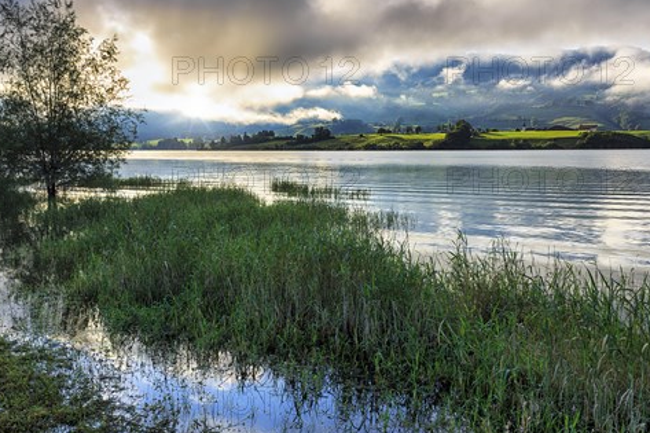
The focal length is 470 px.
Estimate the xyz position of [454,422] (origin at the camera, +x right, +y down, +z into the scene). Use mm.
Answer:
(1766, 2831, 6513)

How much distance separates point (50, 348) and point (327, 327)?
17.6 feet

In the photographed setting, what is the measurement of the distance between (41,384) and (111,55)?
30.5 meters

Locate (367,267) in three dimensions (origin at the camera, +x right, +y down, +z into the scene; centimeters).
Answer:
(101, 122, 1129)

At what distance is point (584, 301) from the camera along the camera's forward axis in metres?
9.10

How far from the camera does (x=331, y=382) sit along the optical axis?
7846 mm

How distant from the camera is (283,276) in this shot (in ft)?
35.8

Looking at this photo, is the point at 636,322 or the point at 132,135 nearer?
the point at 636,322

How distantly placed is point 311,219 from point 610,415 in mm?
15648

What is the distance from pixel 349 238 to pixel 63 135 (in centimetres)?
2663

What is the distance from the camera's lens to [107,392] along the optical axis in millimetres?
7161

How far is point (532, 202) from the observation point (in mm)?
35659

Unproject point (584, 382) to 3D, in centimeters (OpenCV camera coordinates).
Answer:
(355, 228, 658)

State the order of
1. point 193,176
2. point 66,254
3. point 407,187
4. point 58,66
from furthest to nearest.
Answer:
1. point 193,176
2. point 407,187
3. point 58,66
4. point 66,254

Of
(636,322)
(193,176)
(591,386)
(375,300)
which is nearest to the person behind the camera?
(591,386)

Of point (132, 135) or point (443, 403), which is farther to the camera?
point (132, 135)

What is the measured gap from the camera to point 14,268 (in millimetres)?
15203

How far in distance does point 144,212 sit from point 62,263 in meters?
6.20

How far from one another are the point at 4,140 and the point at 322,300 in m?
29.3

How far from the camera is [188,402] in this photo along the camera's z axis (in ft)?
23.2

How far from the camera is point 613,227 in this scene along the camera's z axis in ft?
81.6

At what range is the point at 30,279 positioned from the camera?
45.6 ft
